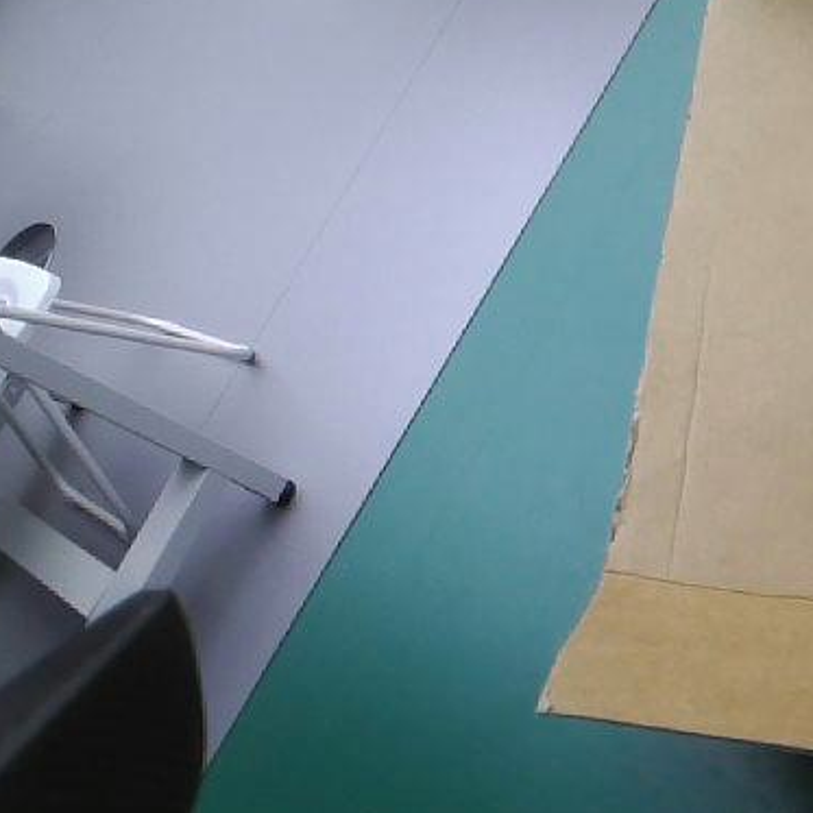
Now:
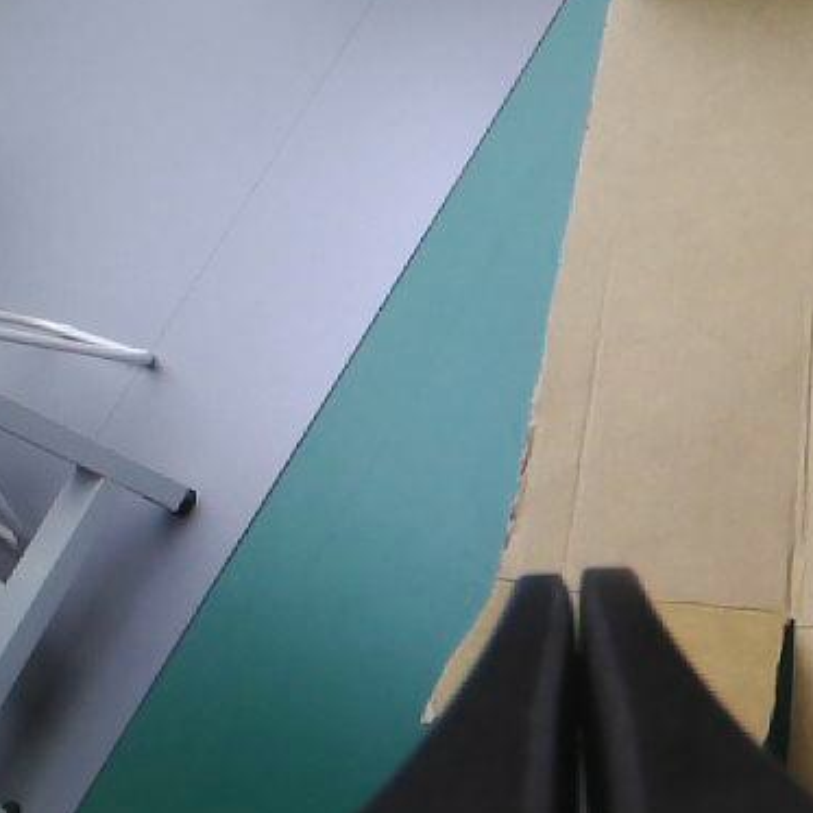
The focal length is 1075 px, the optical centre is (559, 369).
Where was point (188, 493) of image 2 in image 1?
[288, 485]
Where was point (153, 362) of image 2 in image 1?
[253, 358]
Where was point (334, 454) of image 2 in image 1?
[437, 447]
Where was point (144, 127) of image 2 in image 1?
[242, 129]
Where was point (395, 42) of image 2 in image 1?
[483, 39]
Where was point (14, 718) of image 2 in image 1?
hidden
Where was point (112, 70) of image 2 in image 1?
[211, 75]
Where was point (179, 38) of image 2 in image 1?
[274, 41]
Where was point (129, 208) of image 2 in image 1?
[228, 208]
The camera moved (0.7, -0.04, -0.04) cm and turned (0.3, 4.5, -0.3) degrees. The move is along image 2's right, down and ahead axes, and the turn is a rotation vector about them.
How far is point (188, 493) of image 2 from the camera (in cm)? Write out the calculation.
Match in image 1: (288, 485)
Lens distortion: small
With the camera's turn undone = (288, 485) rotated by (-0.3, -4.5, 0.3) degrees = (195, 492)
Disparity in x = 195 - 188 = 7 px, too small to triangulate
Depth ~ 189.4 cm
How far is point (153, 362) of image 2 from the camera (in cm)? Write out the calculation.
Match in image 1: (253, 358)
Lens distortion: small
With the camera's turn undone = (253, 358) rotated by (-0.3, -4.5, 0.3) degrees = (160, 362)
Disparity in x = 160 - 153 = 7 px, too small to triangulate
Depth ~ 219.0 cm
